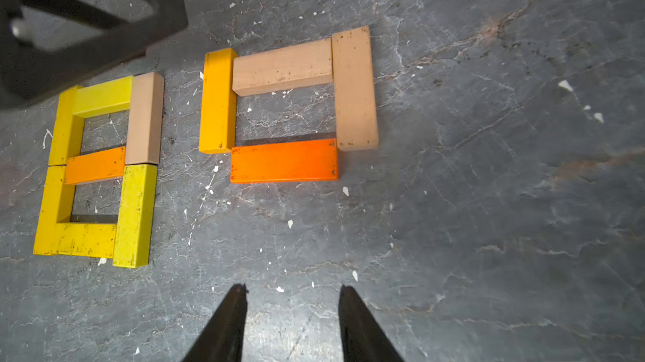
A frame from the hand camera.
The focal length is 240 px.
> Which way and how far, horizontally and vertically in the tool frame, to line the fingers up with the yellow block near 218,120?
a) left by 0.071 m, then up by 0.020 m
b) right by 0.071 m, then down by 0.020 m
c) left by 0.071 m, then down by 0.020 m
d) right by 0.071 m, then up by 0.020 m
a) left by 0.071 m, then up by 0.020 m
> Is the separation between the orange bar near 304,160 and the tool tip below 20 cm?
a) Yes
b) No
a) Yes
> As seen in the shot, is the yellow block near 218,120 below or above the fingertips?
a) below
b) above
b) above
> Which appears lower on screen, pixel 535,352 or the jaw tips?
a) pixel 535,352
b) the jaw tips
a) pixel 535,352
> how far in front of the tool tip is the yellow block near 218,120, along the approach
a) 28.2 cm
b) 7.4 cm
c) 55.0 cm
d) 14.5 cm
d) 14.5 cm
